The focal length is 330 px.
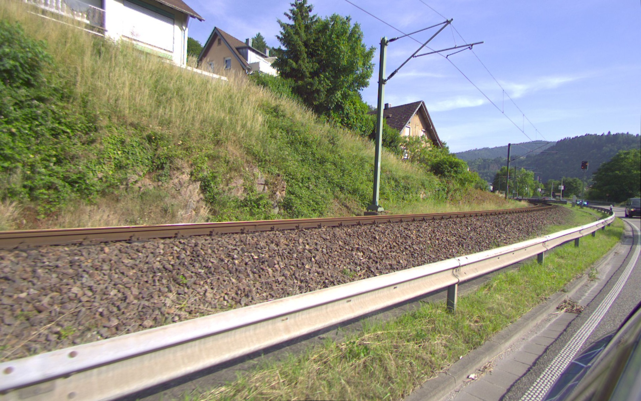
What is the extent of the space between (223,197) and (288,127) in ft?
25.4

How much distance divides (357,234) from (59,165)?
7.17m

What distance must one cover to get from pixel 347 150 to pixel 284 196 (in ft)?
31.4

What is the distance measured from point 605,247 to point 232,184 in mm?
11554

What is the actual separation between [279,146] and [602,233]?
1323 centimetres

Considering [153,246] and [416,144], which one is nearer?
[153,246]

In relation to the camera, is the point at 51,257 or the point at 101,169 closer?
the point at 51,257

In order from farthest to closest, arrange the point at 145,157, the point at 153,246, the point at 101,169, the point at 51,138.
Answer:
the point at 145,157, the point at 101,169, the point at 51,138, the point at 153,246

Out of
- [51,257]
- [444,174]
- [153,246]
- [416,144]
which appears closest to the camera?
[51,257]

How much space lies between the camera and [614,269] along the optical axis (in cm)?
747

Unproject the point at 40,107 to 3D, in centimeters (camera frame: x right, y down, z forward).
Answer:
(-596, -186, 717)

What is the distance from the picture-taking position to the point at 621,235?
13272 millimetres

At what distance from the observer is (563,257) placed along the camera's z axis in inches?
293

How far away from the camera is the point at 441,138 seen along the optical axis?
41.8 m

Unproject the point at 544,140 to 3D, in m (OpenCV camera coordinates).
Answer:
(27.20, -6.40, 39.58)

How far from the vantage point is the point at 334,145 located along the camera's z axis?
64.4 feet

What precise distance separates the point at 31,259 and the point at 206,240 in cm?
178

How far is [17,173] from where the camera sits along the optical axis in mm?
7001

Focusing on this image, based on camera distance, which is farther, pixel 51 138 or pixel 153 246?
pixel 51 138

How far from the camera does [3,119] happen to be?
22.4 feet

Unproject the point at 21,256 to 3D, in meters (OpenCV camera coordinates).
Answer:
(-2.83, 0.55, 3.19)

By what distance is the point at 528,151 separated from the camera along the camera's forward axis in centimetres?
4050

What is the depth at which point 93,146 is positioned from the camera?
8.26m
